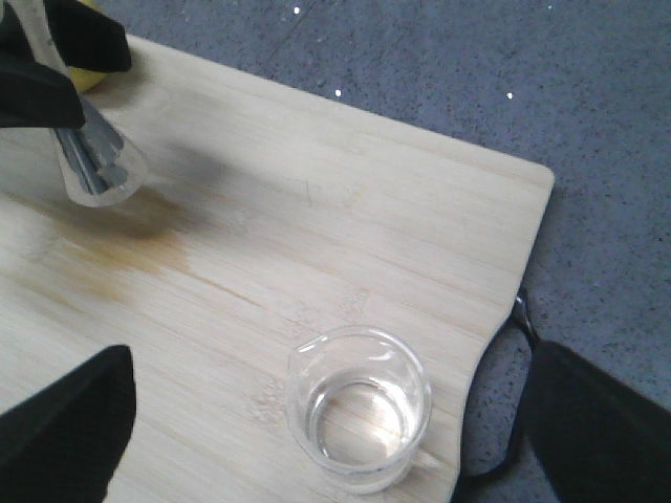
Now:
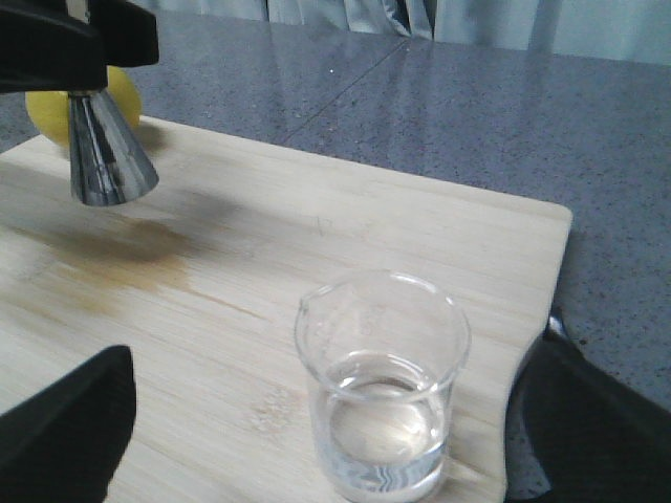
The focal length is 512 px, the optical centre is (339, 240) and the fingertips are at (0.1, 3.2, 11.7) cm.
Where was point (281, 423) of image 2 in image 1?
[279, 414]
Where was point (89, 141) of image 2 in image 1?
[74, 153]
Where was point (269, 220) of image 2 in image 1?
[260, 186]
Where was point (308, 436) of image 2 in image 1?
[302, 430]
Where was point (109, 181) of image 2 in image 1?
[98, 184]
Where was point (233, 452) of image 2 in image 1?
[240, 441]
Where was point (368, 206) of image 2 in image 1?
[356, 167]
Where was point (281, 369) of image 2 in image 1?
[277, 360]
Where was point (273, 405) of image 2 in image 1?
[271, 396]
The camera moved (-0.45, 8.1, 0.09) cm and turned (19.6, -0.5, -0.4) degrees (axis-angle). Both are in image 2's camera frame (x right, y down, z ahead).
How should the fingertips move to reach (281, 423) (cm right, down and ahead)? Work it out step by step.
Same point in image 1: (279, 414)
Lens distortion: small
With the camera's turn undone = (279, 414) rotated by (-19.6, 0.5, 0.4) degrees = (269, 644)
Shift in y = 644 - 423 = 221 px
Pixels from centre = 644 - 240 = 404 px
Depth = (focal length × move down - pixels from centre × move ahead) / shift = (512 × 8.1 - 404 × 0.09) / 221 = (4147.2 - 36.36) / 221 = 4110.84 / 221 = 18.6 cm
Right of the camera = (x - centre x) × depth / focal length = (281 - 339) × 18.6 / 512 = -2.1 cm
Down from the camera = (y - centre y) × depth / focal length = (423 - 240) × 18.6 / 512 = 6.6 cm
Offset = (right, down, depth) - fingertips = (-2.1, 6.6, 18.6) - (0.1, 3.2, 11.7) = (-2.2, 3.4, 6.9) cm
If I closed now, would that point be between the fingertips? no
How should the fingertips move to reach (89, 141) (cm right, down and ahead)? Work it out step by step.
Same point in image 1: (74, 153)
Lens distortion: small
With the camera's turn undone = (74, 153) rotated by (-19.6, 0.5, 0.4) degrees = (80, 328)
Shift in y = 328 - 141 = 187 px
Pixels from centre = 328 - 240 = 88 px
Depth = (focal length × move down - pixels from centre × move ahead) / shift = (512 × 8.1 - 88 × 0.09) / 187 = (4147.2 - 7.92) / 187 = 4139.28 / 187 = 22.1 cm
Right of the camera = (x - centre x) × depth / focal length = (89 - 339) × 22.1 / 512 = -10.8 cm
Down from the camera = (y - centre y) × depth / focal length = (141 - 240) × 22.1 / 512 = -4.3 cm
Offset = (right, down, depth) - fingertips = (-10.8, -4.3, 22.1) - (0.1, 3.2, 11.7) = (-10.9, -7.5, 10.4) cm
If I closed now, would that point be between the fingertips? no
